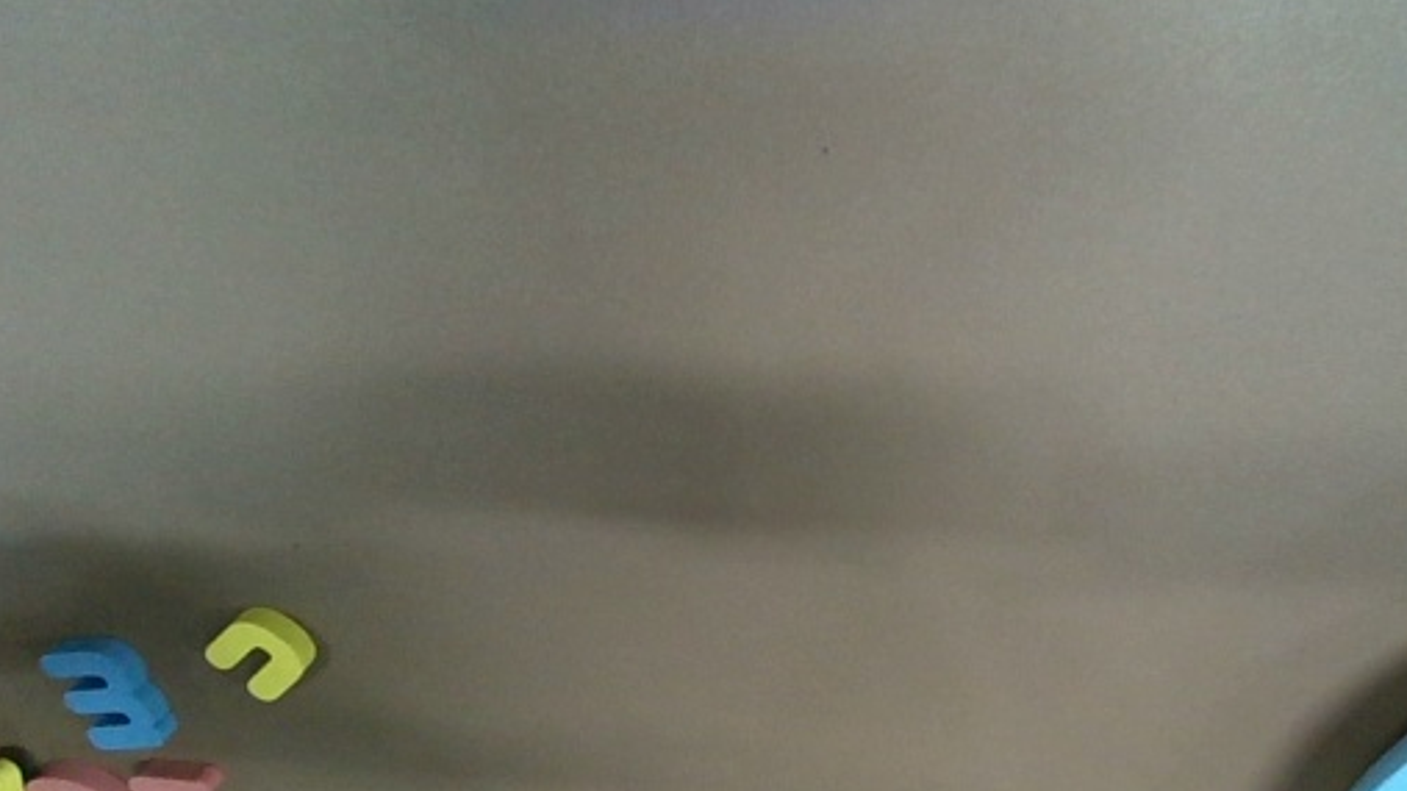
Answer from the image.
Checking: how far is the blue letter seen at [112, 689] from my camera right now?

30.7cm

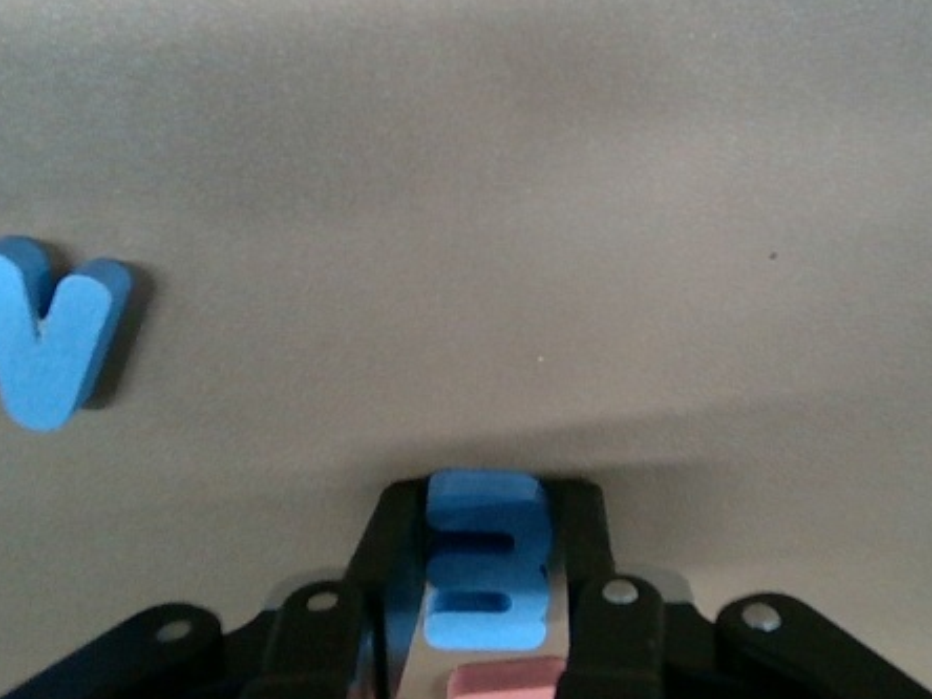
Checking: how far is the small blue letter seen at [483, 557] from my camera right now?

14.7cm

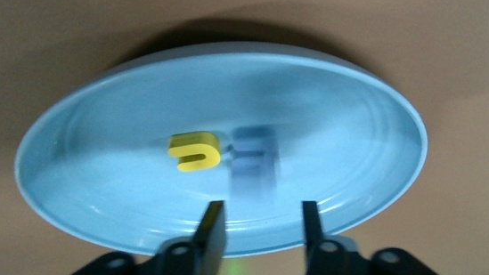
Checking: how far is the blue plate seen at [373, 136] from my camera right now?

19.1cm

